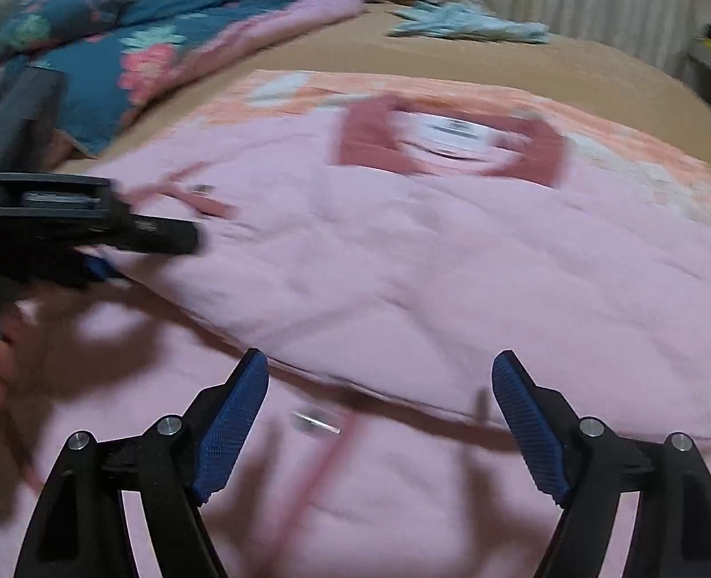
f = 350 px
Let me know the depth of the tan bed at (497, 57). Measure in millimeters. ~621 mm.
Checking: how far is the point at (548, 207) from my camera right now (millimeters)? ~193 mm.
Report the depth value at the point at (512, 497). Measure in millimeters. ~126 mm.
depth from camera for the point at (379, 12)
Measure in millimeters. ~1085 mm.
Distance of the point at (138, 190) from camera < 100 mm? True or false? False.
Has the point at (493, 512) got more than 200 mm of space between it and the camera? True or false? False.
For this photo, is the point at (295, 555) or the point at (458, 436) closer to the camera? The point at (295, 555).
